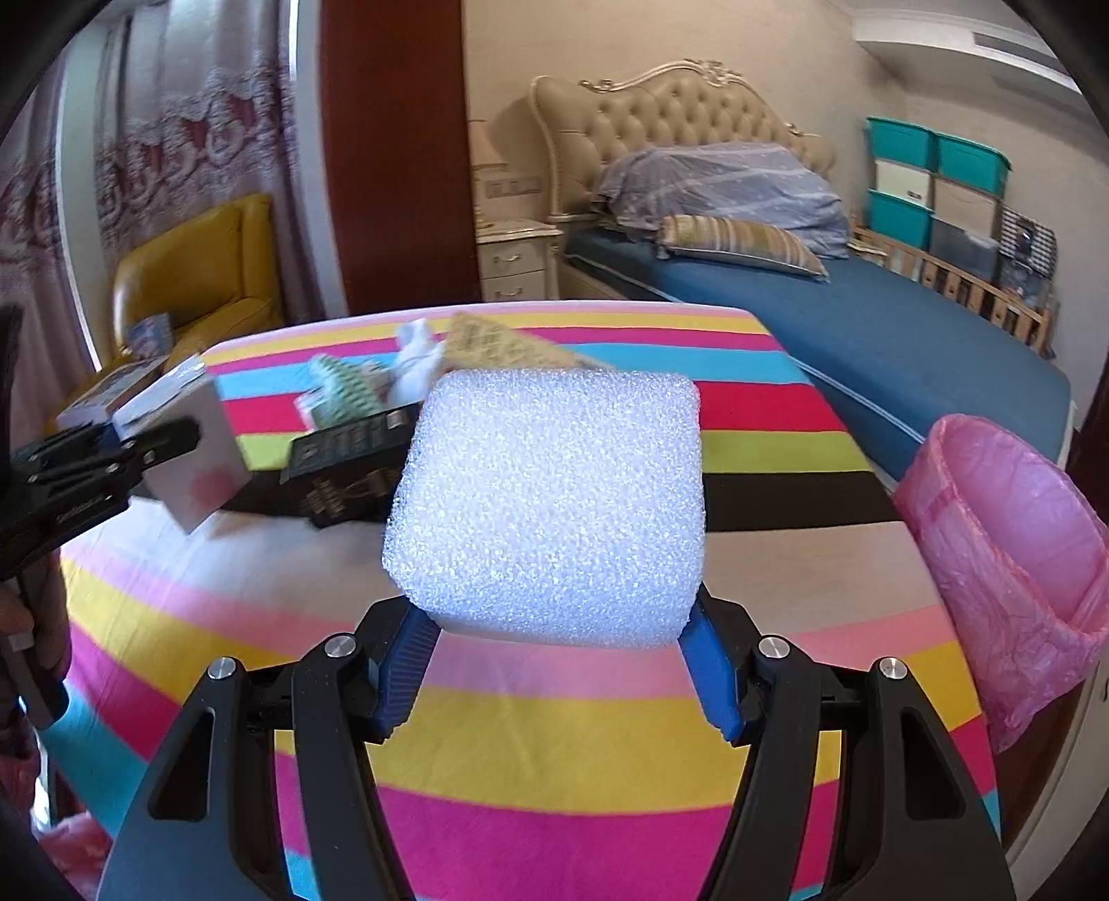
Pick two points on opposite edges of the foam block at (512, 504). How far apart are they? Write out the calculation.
Actual span ≈ 6.6 cm
Opposite edges: (394, 499), (703, 513)
Span in the image = √((703 − 394)² + (513 − 499)²) = 309 px
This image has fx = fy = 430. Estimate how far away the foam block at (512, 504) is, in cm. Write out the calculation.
Distance = focal length × actual span ÷ span in the image = 430 × 6.6 ÷ 309 = 9.2 cm
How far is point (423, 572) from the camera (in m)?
0.08
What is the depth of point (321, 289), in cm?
134.5
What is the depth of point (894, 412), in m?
0.60
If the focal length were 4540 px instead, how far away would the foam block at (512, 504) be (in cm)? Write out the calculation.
Distance = focal length × actual span ÷ span in the image = 4540 × 6.6 ÷ 309 = 97.0 cm
